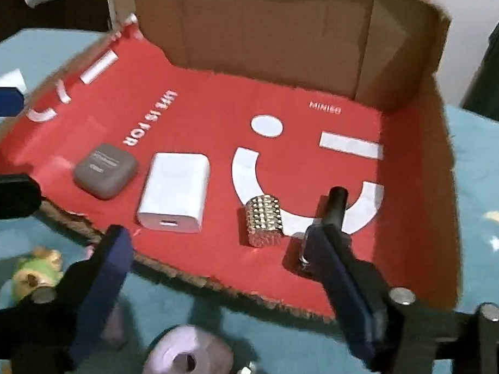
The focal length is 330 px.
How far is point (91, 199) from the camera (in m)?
0.265
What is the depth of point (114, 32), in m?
0.362
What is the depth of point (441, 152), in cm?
20.8
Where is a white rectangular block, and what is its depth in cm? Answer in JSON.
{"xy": [176, 187], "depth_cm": 24.0}
